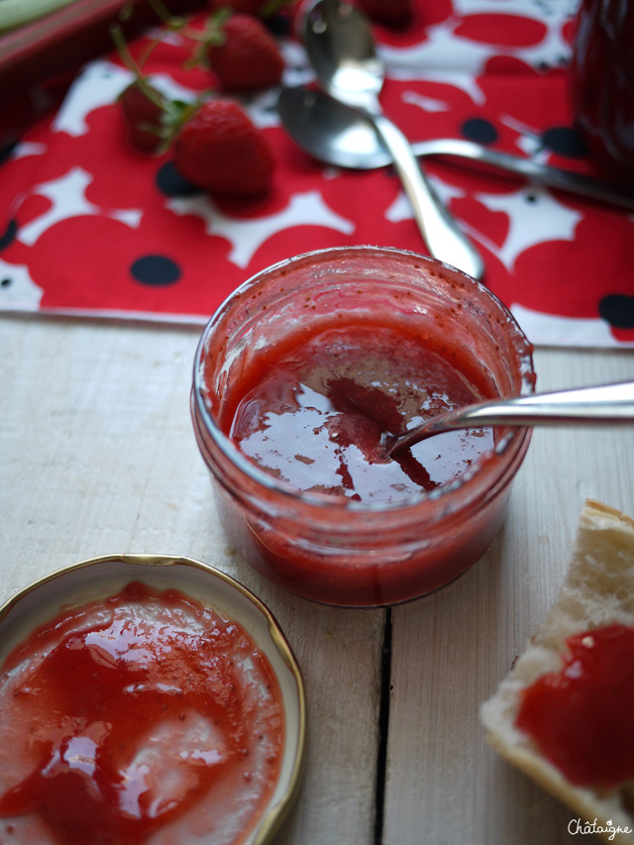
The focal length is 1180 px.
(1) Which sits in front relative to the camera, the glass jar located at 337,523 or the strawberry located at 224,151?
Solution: The glass jar.
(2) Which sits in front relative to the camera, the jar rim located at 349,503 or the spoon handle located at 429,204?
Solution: The jar rim.
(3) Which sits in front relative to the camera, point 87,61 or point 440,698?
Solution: Point 440,698.
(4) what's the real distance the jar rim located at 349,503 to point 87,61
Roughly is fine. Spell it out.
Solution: Twenty-four centimetres.
